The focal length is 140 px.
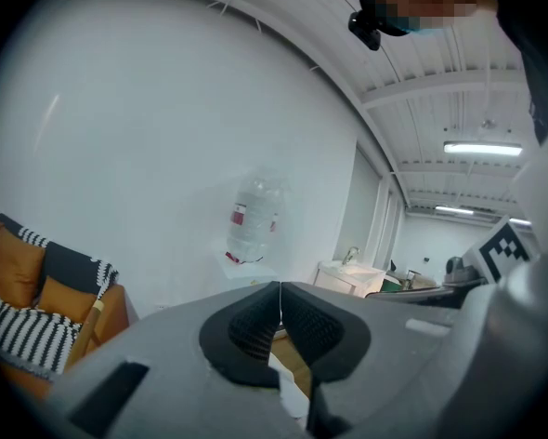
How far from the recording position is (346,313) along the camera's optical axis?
0.202 feet

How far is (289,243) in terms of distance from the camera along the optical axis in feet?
3.734

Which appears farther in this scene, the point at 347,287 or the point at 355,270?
the point at 355,270

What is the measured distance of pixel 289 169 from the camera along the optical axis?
1038 mm

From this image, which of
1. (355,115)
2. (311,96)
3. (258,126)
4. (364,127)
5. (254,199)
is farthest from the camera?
(364,127)

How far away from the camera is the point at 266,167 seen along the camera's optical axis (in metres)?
0.933

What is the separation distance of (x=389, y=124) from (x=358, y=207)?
1.523 meters

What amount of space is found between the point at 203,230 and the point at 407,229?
627.6 centimetres

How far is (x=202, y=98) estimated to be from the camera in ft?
2.074

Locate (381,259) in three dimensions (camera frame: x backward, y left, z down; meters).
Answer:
(-3.208, -2.933, 1.142)

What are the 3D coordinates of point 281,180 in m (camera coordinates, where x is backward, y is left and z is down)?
(-0.743, -0.042, -0.210)

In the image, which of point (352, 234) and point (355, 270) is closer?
point (355, 270)

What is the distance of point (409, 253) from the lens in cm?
374.0

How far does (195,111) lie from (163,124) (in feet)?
0.640

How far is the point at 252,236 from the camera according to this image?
2.232 ft

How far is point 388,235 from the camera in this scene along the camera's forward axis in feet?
10.679

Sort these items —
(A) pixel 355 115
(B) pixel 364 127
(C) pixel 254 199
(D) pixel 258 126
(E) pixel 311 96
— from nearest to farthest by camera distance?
(C) pixel 254 199
(D) pixel 258 126
(E) pixel 311 96
(A) pixel 355 115
(B) pixel 364 127

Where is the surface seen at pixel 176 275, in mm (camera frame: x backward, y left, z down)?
(-722, 586, 339)

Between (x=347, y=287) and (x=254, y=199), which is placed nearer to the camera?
(x=254, y=199)

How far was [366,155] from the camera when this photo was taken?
216.3 cm

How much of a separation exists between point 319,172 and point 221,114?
92.5 centimetres

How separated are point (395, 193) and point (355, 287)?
3.842m

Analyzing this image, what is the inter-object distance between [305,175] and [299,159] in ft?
0.461
